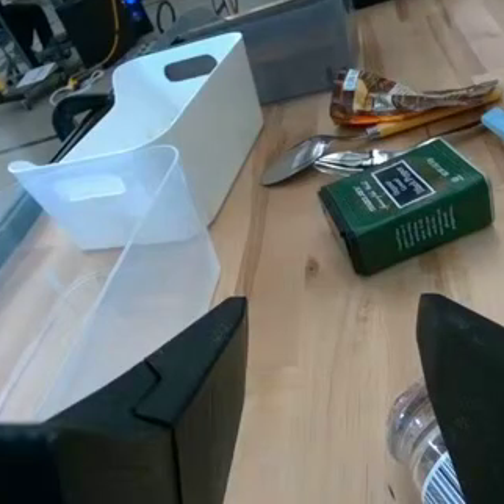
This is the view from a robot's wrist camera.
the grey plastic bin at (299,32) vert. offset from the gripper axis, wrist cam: 6.5 cm up
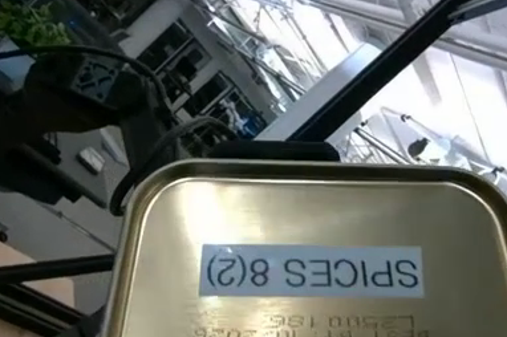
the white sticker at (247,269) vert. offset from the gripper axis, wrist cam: 2.4 cm up
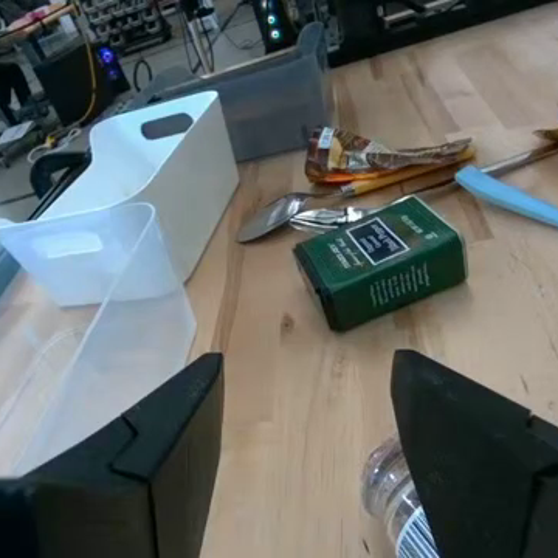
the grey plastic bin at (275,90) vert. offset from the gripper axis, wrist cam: 6.5 cm up
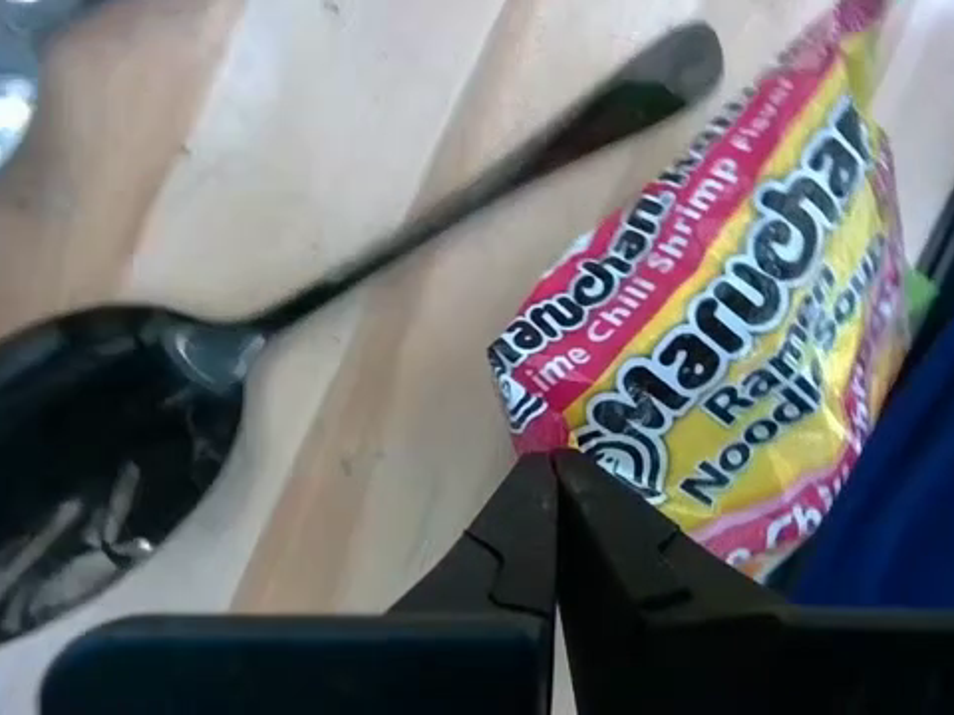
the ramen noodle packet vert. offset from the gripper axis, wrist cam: 1.6 cm up
